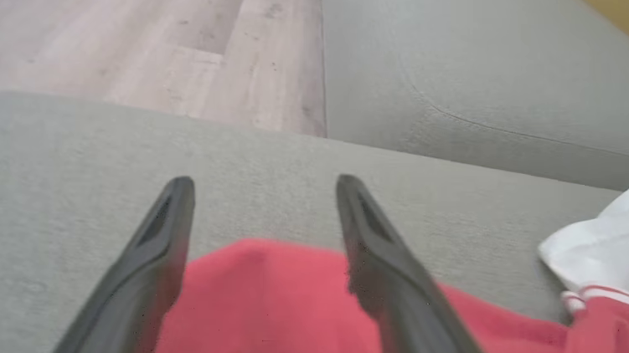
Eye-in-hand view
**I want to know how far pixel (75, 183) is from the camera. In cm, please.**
23.5 centimeters or so.

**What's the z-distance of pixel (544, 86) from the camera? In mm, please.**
Close to 546 millimeters.

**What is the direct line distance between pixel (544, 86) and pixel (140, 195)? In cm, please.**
I get 51.6 centimeters.

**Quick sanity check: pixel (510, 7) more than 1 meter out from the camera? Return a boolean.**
False

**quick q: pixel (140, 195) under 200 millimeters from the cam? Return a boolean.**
False

